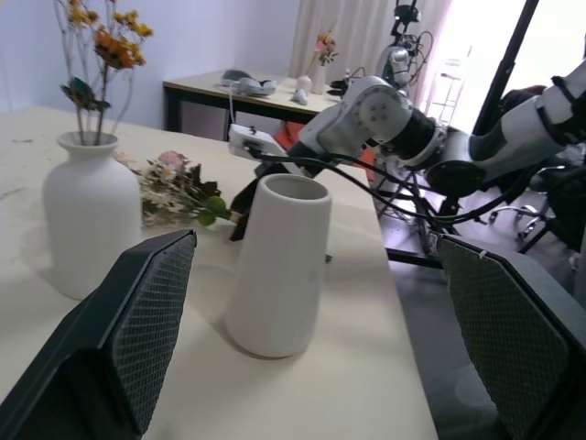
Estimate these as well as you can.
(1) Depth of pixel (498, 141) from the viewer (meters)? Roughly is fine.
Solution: 0.39 m
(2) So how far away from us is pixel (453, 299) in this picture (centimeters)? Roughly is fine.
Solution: 9 cm
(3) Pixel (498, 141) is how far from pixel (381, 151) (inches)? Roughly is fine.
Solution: 5 in
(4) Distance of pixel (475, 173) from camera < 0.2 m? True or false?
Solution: false
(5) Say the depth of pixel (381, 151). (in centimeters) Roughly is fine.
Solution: 44 cm
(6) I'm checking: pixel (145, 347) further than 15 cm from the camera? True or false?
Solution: false
